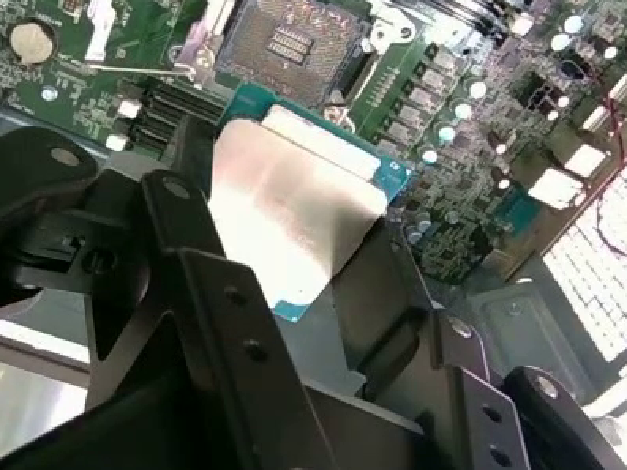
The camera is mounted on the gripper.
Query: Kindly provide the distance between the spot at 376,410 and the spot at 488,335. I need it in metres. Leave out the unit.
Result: 0.233
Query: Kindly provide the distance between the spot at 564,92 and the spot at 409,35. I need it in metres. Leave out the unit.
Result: 0.085
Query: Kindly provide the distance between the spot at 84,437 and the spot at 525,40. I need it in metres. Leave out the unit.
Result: 0.300
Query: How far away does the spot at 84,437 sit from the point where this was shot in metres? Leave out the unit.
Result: 0.063
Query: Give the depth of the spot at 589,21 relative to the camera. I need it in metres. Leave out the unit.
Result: 0.309
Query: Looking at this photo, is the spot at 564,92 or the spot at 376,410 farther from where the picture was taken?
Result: spot at 564,92
